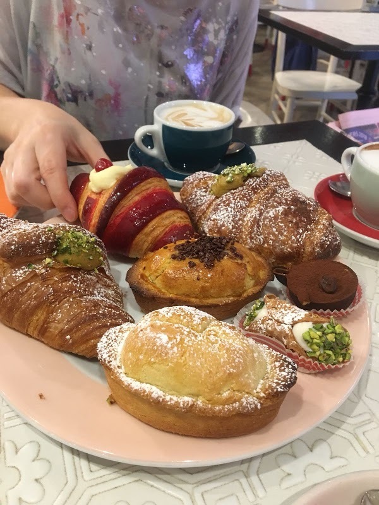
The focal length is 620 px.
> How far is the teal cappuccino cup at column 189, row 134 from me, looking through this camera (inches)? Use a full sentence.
The distance from the camera to the teal cappuccino cup at column 189, row 134 is 23.3 in.
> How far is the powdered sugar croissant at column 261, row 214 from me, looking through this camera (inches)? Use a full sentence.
The distance from the camera to the powdered sugar croissant at column 261, row 214 is 20.4 in.
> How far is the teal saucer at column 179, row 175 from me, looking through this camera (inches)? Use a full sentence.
The distance from the camera to the teal saucer at column 179, row 175 is 24.7 in.
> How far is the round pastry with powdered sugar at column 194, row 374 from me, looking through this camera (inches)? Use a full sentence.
The distance from the camera to the round pastry with powdered sugar at column 194, row 374 is 14.6 in.
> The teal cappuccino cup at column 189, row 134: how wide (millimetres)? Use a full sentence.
The teal cappuccino cup at column 189, row 134 is approximately 97 mm in width.
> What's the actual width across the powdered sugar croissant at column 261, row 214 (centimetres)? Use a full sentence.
The powdered sugar croissant at column 261, row 214 is approximately 6.8 cm in width.
